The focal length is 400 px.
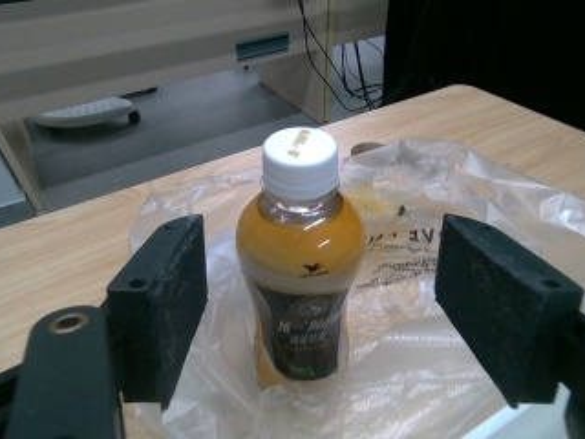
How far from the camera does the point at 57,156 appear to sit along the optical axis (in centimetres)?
160.6

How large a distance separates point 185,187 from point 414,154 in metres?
0.17

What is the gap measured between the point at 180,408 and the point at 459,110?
51.7 centimetres

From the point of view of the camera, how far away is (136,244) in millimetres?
217

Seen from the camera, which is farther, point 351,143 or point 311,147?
point 351,143

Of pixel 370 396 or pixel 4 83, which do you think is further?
pixel 4 83

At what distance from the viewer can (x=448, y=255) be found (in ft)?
0.32

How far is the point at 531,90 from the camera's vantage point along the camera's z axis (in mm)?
1309

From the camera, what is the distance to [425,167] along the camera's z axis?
0.30 meters

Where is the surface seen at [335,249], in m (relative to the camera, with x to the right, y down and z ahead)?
(0.018, 0.012, 0.164)

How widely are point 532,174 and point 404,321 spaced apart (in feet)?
0.84

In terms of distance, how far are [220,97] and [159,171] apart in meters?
0.66

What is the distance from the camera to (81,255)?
0.34m

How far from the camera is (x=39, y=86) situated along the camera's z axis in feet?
3.79

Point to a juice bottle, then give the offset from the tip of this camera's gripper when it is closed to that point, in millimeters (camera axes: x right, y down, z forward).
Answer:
(300, 266), offset (-3, 11, 48)

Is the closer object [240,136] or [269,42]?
[269,42]

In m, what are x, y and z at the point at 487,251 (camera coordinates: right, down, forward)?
(0.040, 0.007, 0.083)

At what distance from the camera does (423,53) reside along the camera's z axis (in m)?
1.38
